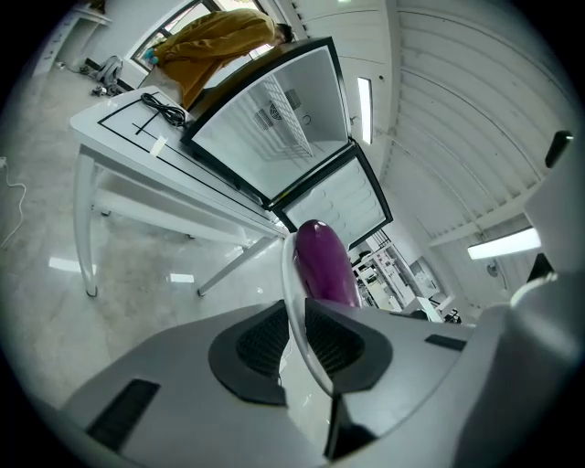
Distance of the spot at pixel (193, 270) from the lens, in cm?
91 centimeters
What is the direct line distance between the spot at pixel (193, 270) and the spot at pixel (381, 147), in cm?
356 centimeters
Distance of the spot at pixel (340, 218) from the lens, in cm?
63 centimeters
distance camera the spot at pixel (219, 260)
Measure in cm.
121 centimeters
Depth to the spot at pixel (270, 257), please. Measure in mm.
2102 millimeters
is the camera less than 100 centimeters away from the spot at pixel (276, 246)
no
